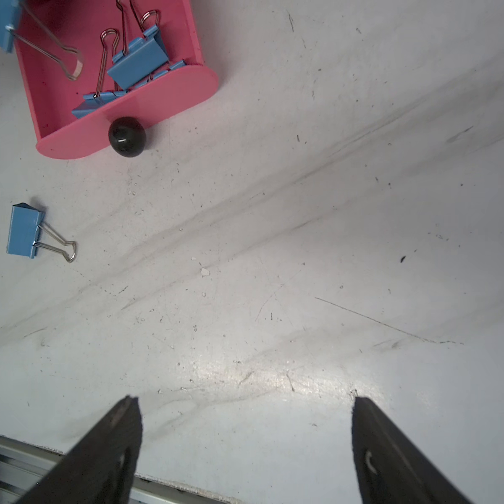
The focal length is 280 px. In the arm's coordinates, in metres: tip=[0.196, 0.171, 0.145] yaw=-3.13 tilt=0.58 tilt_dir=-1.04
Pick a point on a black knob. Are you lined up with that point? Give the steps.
Black knob: at (126, 132)
Going straight down, the gripper lands at: (301, 328)
Offset right in the image: about -0.138 m
Offset up in the image: about 0.148 m
Image right, in the arm's axes = (cos(yaw), sin(yaw)) = (cos(-3.13), sin(-3.13)) = (-1.000, -0.012)
Image up, in the arm's axes = (-sin(yaw), cos(yaw)) = (0.012, -1.000)
Move = offset right * image right + offset up * image up = -0.138 * (-1.000, -0.012) + 0.148 * (0.012, -1.000) = (0.140, -0.146) m
Goal = tip + move = (0.196, 0.171) + (0.140, -0.146) = (0.336, 0.025) m
Distance to move = sqrt(0.140^2 + (-0.146)^2) = 0.202 m
Lined up (within 0.02 m)? 0.202 >= 0.02, so no
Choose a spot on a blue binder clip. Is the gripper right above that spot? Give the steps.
Blue binder clip: at (27, 224)
Going straight down, the gripper lands at: (301, 328)
Offset right in the image: about -0.282 m
Offset up in the image: about 0.082 m
Image right, in the arm's axes = (cos(yaw), sin(yaw)) = (cos(-3.13), sin(-3.13)) = (-1.000, -0.012)
Image up, in the arm's axes = (-sin(yaw), cos(yaw)) = (0.012, -1.000)
Move = offset right * image right + offset up * image up = -0.282 * (-1.000, -0.012) + 0.082 * (0.012, -1.000) = (0.283, -0.079) m
Goal = tip + move = (0.196, 0.171) + (0.283, -0.079) = (0.479, 0.092) m
Distance to move = sqrt(0.283^2 + (-0.079)^2) = 0.294 m
Lined up (within 0.02 m)? 0.294 >= 0.02, so no
